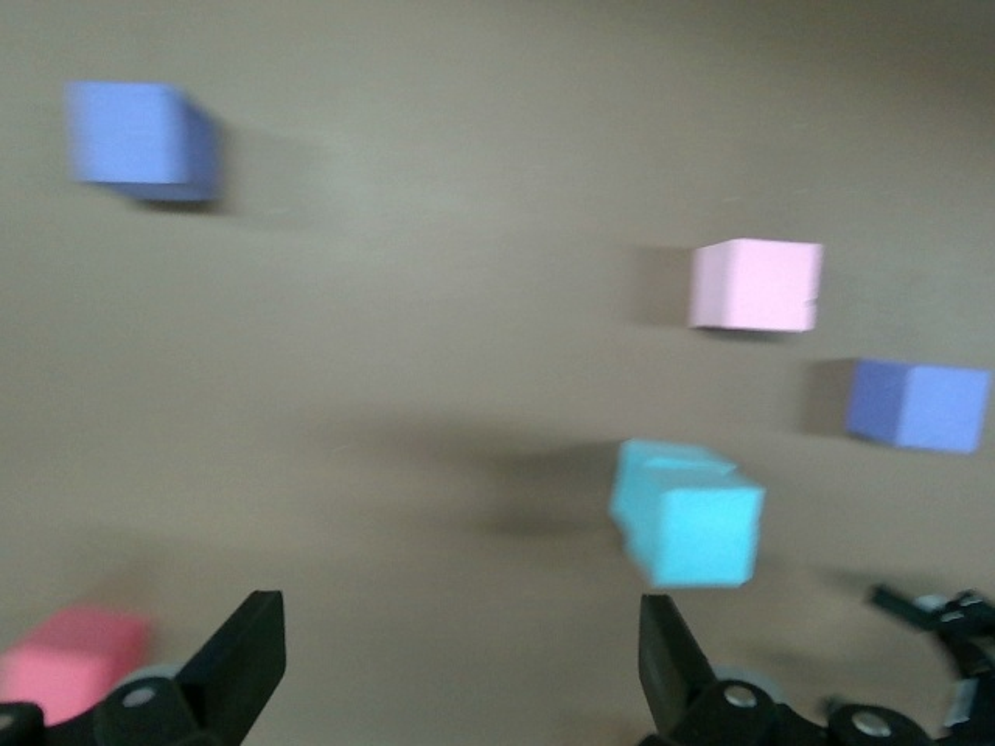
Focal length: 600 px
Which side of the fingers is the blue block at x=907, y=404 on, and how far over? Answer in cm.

Maybe 29.7 cm right.

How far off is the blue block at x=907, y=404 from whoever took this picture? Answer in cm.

About 42.4 cm from the camera.

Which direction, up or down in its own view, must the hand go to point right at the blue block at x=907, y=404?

That's a move up.

